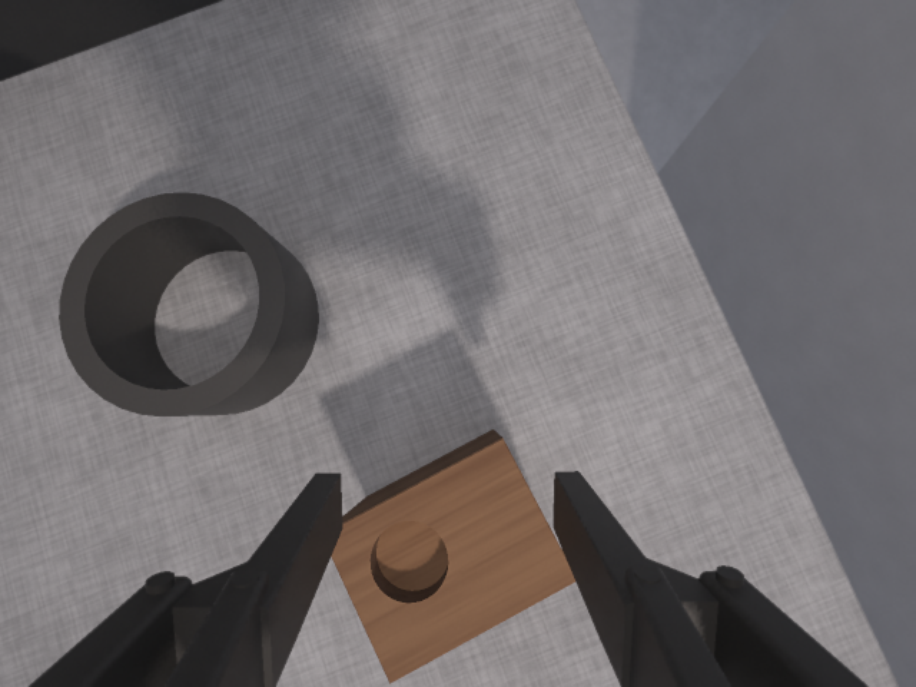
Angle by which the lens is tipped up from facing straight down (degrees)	8°
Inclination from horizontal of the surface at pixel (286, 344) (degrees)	90°
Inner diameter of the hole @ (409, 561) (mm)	27mm
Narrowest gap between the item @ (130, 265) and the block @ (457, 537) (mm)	68mm
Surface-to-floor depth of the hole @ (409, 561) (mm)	11mm
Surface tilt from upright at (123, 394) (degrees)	90°
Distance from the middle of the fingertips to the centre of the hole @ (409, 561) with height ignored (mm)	29mm
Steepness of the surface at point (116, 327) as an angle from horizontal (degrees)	90°
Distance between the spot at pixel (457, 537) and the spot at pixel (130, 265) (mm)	196mm
